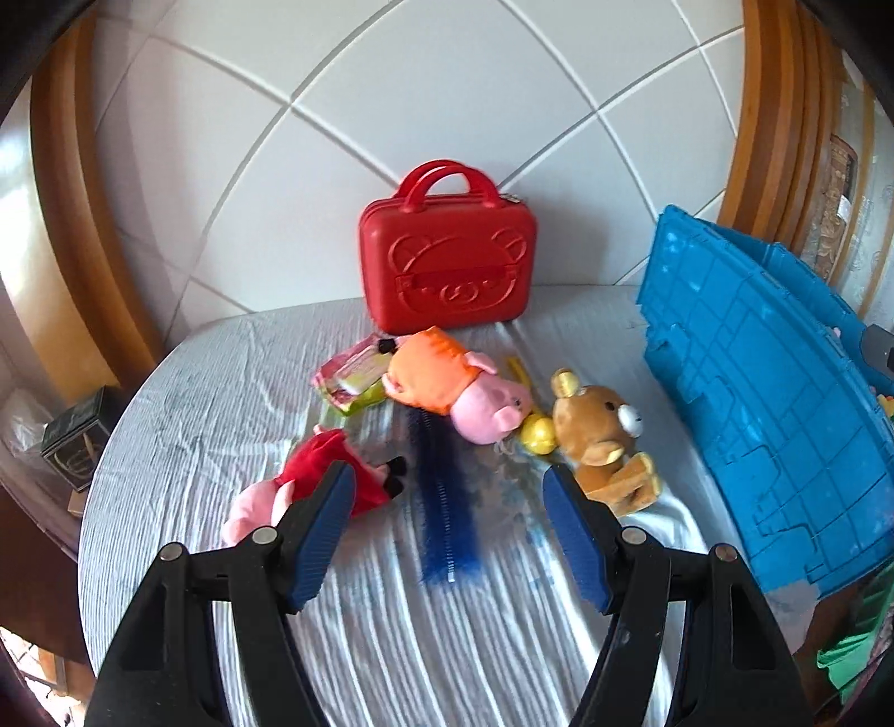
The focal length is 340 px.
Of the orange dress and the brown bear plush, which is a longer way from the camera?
the orange dress
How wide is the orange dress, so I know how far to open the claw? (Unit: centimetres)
10.0 cm
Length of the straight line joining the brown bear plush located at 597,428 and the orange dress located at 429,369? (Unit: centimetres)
21.5 cm
